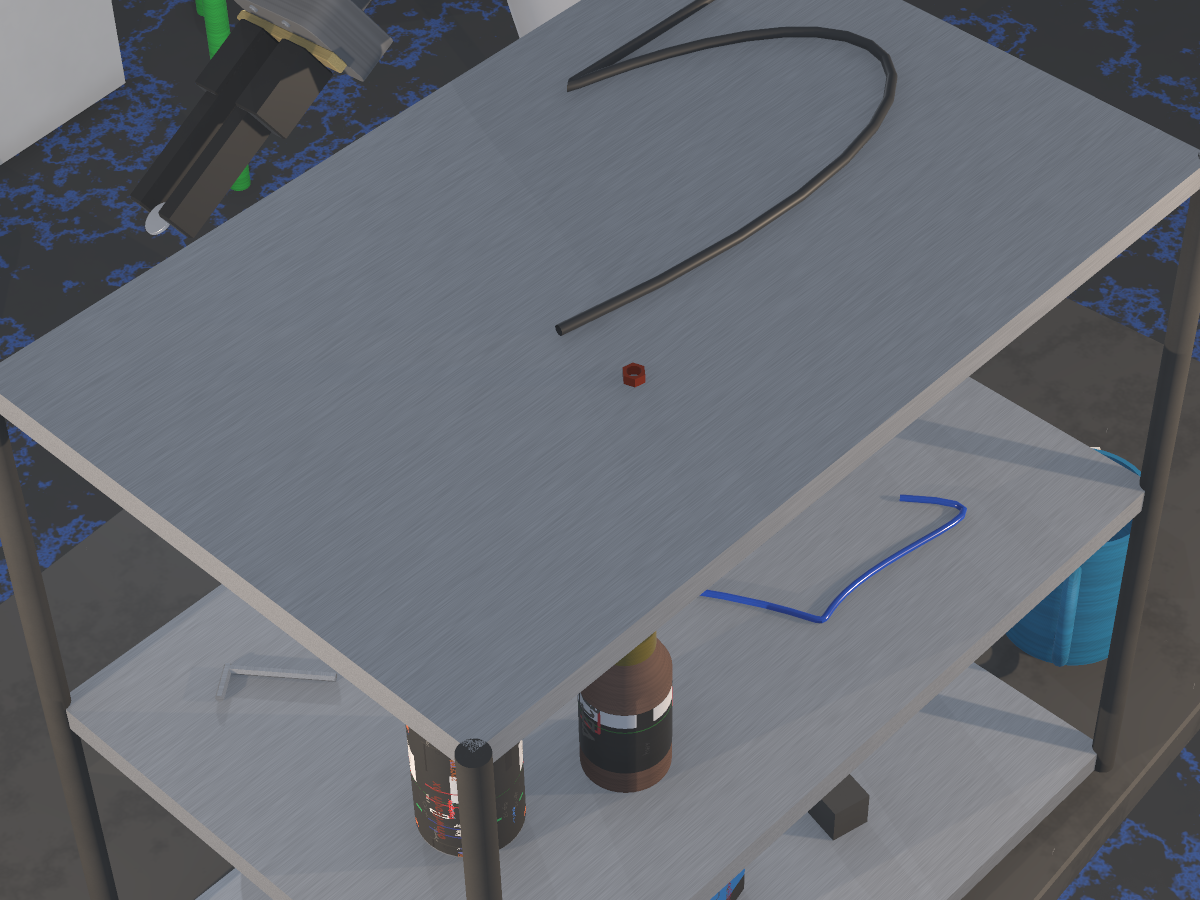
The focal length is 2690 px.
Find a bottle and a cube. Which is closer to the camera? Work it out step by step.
Bottle: at (629, 720), depth ≈ 126.0 cm
Cube: at (842, 808), depth ≈ 153.8 cm
Compare the depths: 126.0 < 153.8
Answer: bottle
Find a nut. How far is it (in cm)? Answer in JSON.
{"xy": [633, 370], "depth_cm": 118.2}
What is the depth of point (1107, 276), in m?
3.218
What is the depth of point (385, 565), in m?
1.104
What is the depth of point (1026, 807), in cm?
156.7
